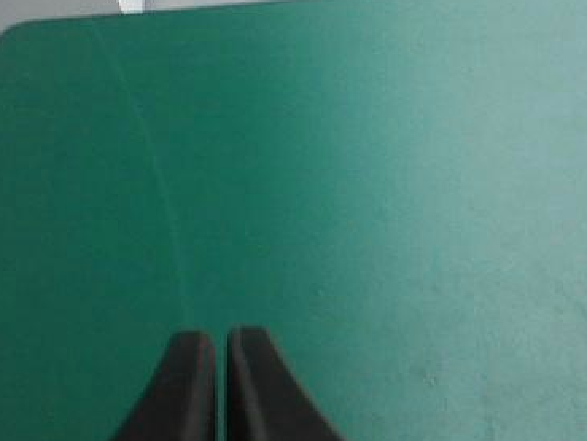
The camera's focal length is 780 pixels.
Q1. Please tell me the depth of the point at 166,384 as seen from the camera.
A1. approx. 9.8 centimetres

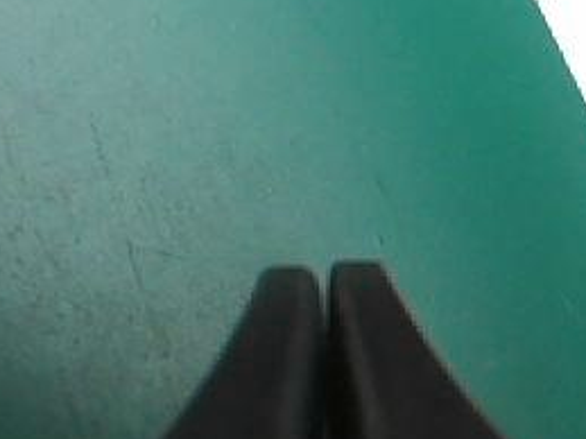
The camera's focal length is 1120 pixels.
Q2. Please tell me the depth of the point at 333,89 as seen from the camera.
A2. approx. 65.5 centimetres

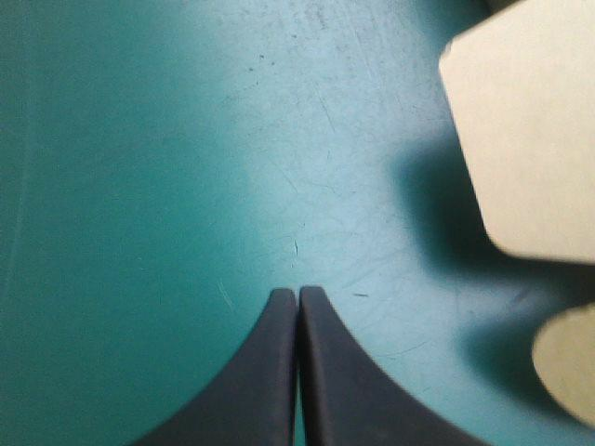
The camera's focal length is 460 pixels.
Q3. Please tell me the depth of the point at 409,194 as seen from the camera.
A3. approx. 30.9 centimetres

